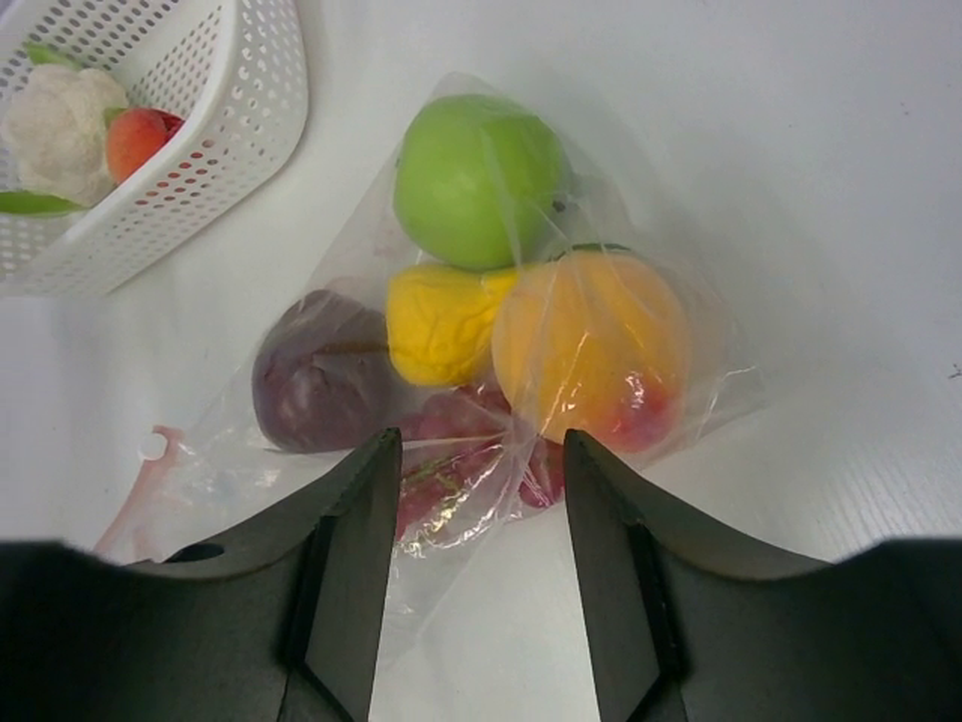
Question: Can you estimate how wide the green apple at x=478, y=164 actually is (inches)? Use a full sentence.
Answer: The width across the green apple at x=478, y=164 works out to 2.8 inches.

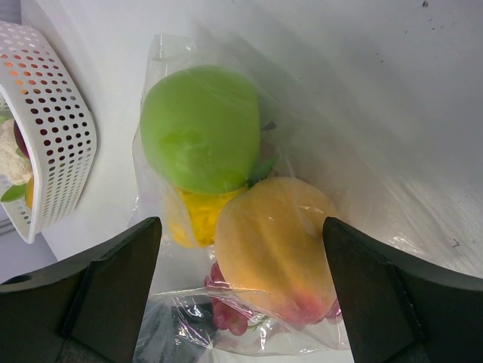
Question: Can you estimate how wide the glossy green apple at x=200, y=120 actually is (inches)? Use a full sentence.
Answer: The width across the glossy green apple at x=200, y=120 works out to 2.7 inches.

